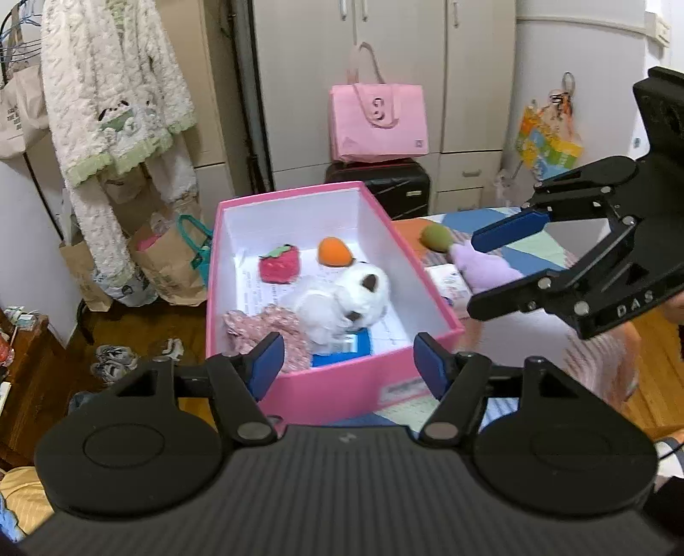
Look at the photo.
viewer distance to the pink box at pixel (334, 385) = 9 in
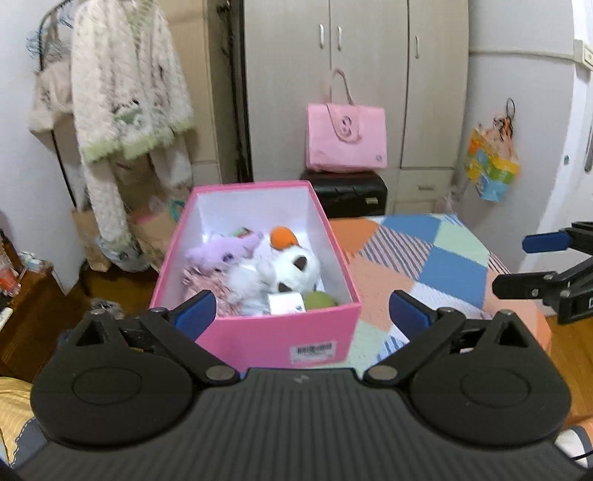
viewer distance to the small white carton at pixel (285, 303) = 13 in
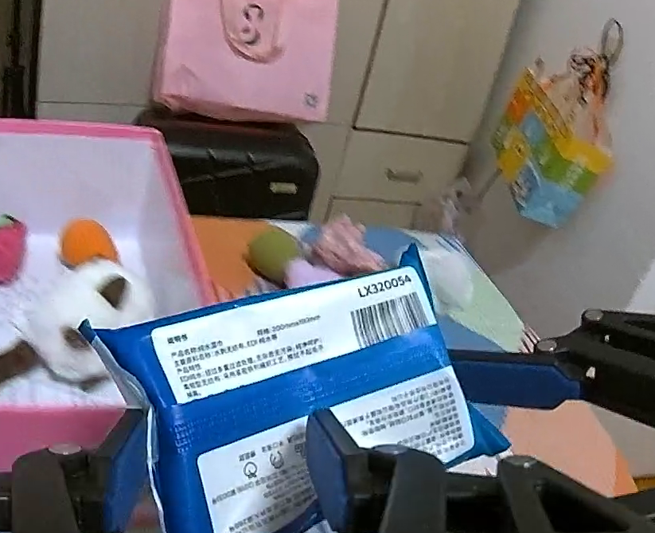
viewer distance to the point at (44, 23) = 38 in
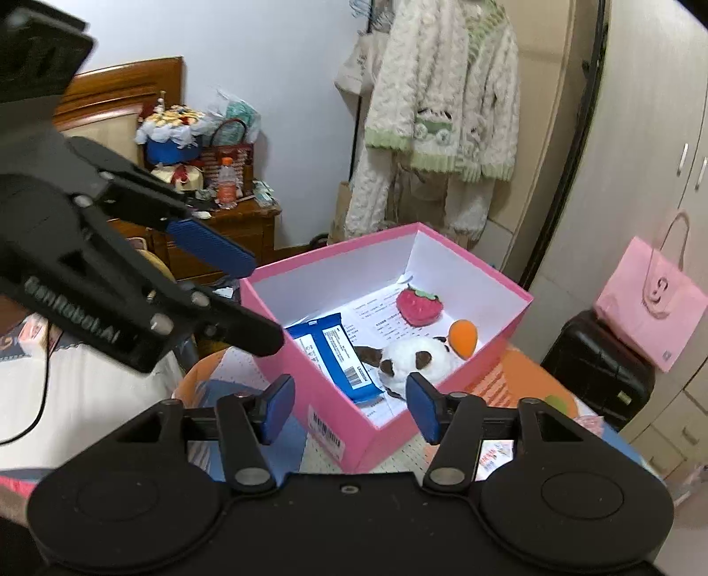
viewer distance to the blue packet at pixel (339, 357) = 14 in
